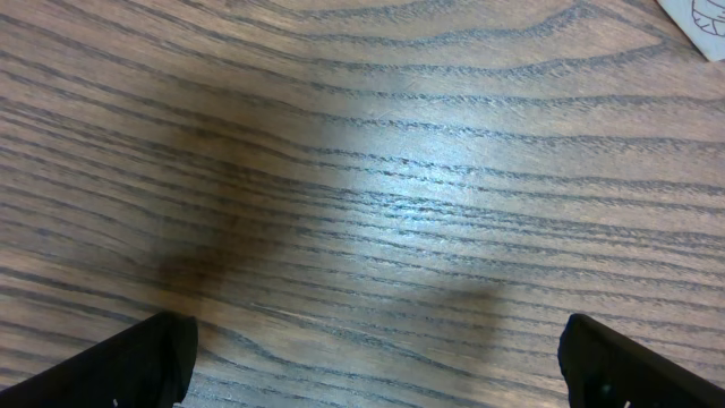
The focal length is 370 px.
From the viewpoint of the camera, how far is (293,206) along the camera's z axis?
0.366ft

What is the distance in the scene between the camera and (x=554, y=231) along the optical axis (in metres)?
0.12

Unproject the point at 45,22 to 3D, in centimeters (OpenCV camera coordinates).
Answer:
(-8.6, -5.0, 9.9)

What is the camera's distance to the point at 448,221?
11.8 centimetres

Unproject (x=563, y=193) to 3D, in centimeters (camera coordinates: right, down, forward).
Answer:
(6.6, -0.4, 12.2)

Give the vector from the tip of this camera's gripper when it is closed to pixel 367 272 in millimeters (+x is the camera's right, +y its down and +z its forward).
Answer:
(2, -13, 20)

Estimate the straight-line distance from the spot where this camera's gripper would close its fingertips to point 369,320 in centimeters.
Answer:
2.1

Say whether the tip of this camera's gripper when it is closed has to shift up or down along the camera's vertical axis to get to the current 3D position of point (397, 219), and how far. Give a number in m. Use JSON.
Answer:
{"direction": "up", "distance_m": 0.029}

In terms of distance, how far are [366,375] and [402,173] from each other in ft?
0.21

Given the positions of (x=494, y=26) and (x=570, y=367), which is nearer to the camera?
(x=570, y=367)

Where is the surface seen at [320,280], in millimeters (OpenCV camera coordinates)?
(-14, 23, 113)

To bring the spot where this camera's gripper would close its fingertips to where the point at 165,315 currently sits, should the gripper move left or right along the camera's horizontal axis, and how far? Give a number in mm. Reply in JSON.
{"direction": "left", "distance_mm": 47}

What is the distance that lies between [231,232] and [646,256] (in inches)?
5.49

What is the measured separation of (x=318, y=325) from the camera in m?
0.11

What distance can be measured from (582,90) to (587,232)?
0.156 feet

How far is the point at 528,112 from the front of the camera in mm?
119

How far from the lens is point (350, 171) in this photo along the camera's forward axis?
4.44 inches

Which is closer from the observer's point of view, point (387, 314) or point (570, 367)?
point (570, 367)

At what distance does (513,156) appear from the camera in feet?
0.39

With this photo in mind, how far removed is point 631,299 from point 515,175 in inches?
2.43

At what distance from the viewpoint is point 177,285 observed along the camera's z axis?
0.11 meters

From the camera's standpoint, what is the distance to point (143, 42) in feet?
0.34

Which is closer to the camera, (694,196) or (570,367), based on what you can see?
(570,367)

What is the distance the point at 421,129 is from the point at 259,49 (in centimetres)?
5.4

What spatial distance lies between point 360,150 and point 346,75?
23mm
